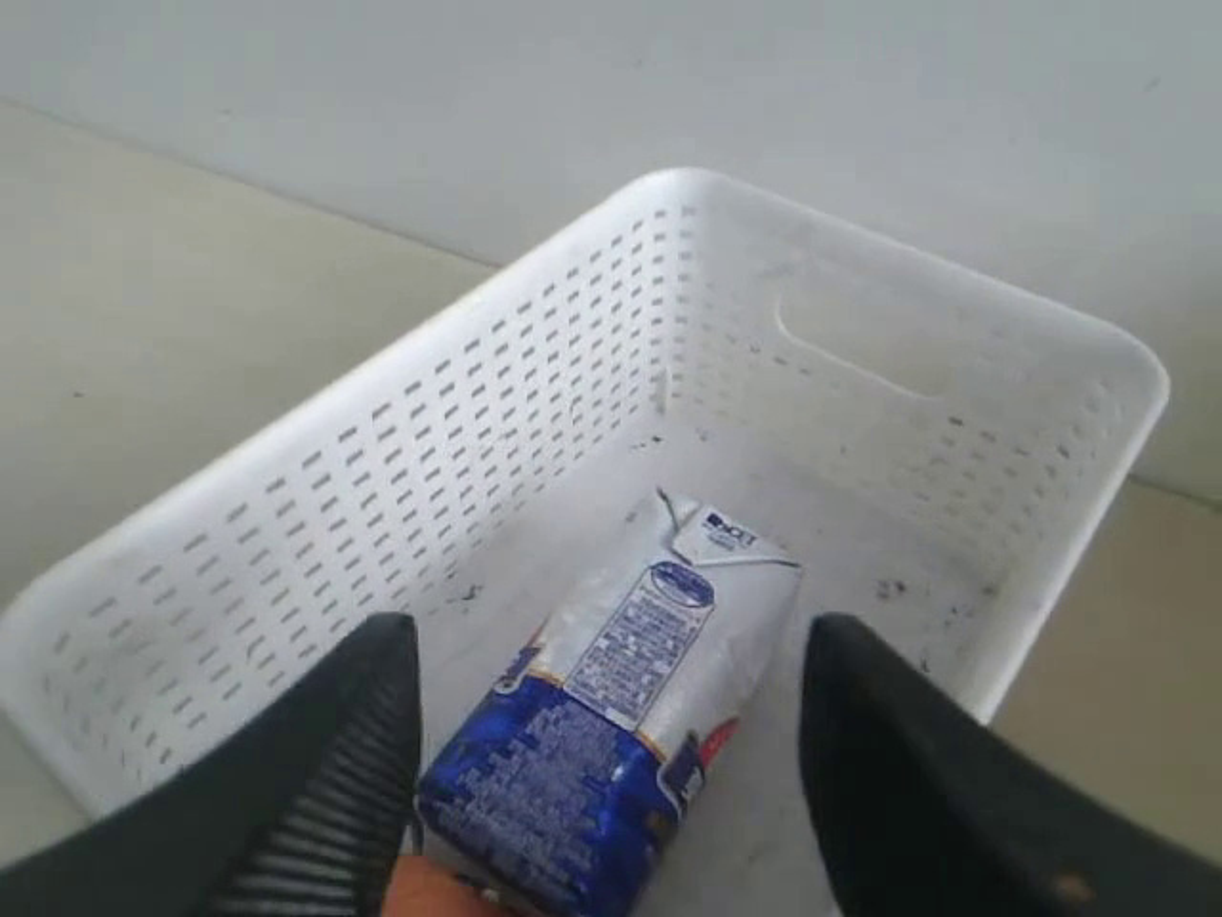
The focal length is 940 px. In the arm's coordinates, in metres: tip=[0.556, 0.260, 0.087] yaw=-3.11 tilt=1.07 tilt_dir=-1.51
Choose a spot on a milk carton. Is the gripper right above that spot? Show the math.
Milk carton: at (611, 719)
Going straight down, the gripper lands at: (626, 869)
Error right in the image ≈ -0.002 m
Error up in the image ≈ 0.027 m
Image right, in the arm's axes = (cos(yaw), sin(yaw)) = (cos(-3.11), sin(-3.11)) = (-1.000, -0.032)
Image up, in the arm's axes = (-sin(yaw), cos(yaw)) = (0.032, -1.000)
Move = error right * image right + error up * image up = -0.002 * (-1.000, -0.032) + 0.027 * (0.032, -1.000) = (0.003, -0.027) m
Target = tip + move = (0.556, 0.260) + (0.003, -0.027) = (0.559, 0.233) m
Distance to move = sqrt(0.003^2 + (-0.027)^2) = 0.027 m
Lined up (within 0.02 m)? 0.027 >= 0.02, so no
